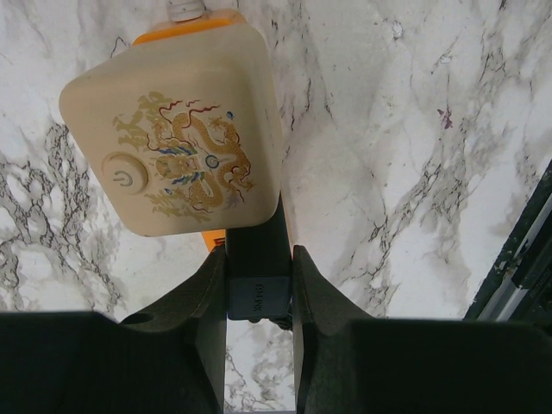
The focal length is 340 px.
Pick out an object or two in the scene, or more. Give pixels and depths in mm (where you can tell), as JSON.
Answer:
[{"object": "black plug", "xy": [257, 229]}, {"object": "cream power strip", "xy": [172, 138], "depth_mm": 97}]

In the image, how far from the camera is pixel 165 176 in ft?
0.343

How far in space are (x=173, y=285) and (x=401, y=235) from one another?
0.584 ft

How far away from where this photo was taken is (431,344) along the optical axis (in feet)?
0.106

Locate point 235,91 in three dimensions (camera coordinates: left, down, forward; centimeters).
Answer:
(1.1, -3.2, 9.0)

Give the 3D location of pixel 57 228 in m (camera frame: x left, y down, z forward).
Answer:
(0.153, 0.012, 0.230)

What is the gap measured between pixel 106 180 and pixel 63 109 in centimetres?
2.3

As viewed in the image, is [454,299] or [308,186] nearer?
[308,186]

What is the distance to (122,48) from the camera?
16.5 cm

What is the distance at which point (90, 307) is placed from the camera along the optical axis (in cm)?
28.1

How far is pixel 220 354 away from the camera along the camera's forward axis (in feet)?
0.344

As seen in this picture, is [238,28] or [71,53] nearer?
[238,28]

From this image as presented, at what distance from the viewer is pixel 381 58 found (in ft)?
0.563

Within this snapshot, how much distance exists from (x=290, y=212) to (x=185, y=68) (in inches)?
5.88

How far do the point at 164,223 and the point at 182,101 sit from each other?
0.044 meters

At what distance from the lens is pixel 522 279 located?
0.280m

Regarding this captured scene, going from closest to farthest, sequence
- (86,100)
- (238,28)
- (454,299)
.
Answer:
(86,100) < (238,28) < (454,299)

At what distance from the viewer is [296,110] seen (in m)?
0.187
